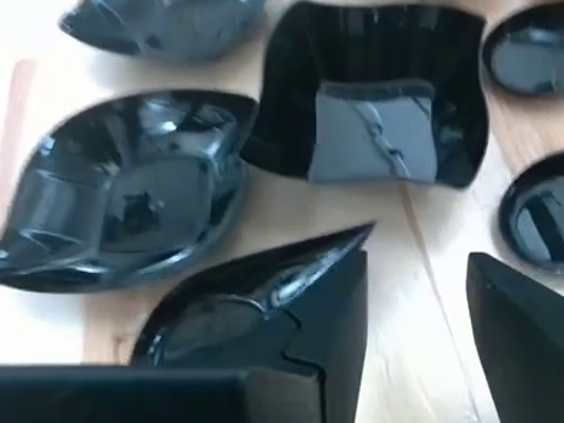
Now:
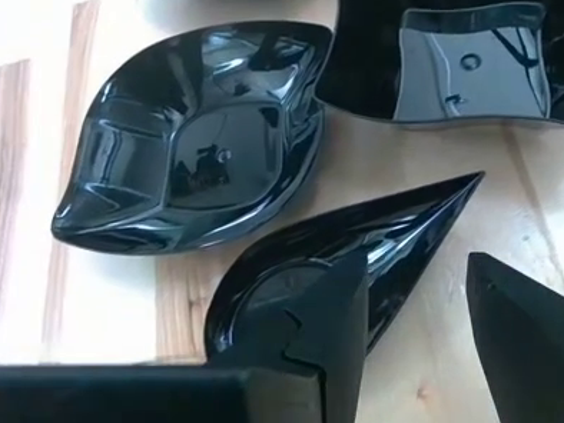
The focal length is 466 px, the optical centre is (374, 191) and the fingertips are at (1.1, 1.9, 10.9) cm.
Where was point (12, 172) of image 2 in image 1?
out of view
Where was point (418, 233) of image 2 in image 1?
[326, 272]
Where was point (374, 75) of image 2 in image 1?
[292, 137]
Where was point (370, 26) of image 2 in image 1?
[290, 96]
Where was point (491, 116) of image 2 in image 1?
[389, 176]
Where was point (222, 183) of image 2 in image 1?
[153, 229]
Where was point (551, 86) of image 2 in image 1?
[437, 151]
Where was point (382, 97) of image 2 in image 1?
[298, 158]
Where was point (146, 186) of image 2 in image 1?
[81, 232]
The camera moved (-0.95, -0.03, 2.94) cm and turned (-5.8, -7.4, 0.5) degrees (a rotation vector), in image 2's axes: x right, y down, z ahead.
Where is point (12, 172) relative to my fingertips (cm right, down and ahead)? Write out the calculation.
Same point in image 1: out of view, so can't triangulate
Estimated depth ~ 19.6 cm
Right of the camera ~ -15.5 cm
Down from the camera ~ -0.8 cm
From the fingertips = (right, down, depth) - fingertips = (-15.5, -0.8, 19.6) - (1.1, 1.9, 10.9) = (-16.6, -2.7, 8.7) cm
Between the fingers? no
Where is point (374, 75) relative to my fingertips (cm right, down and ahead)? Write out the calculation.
Same point in image 1: (292, 137)
Lens distortion: small
With the camera's turn undone = (292, 137) rotated by (5.8, 7.4, -0.5) degrees = (352, 90)
Shift in x = 352 - 374 = -22 px
Pixels from centre = 352 - 374 = -22 px
Depth = (focal length * move right - pixels from centre * move ahead) / shift = (466 * (-0.95) - (-22) * 2.94) / (-22) = (-442.7 - (-64.68)) / (-22) = -378.02 / (-22) = 17.2 cm
Right of the camera = (x - centre x) * depth / focal length = (374 - 374) * 17.2 / 466 = 0.0 cm
Down from the camera = (y - centre y) * depth / focal length = (75 - 191) * 17.2 / 466 = -4.3 cm
From the fingertips = (right, down, depth) - fingertips = (0.0, -4.3, 17.2) - (1.1, 1.9, 10.9) = (-1.1, -6.2, 6.3) cm
Between the fingers? no
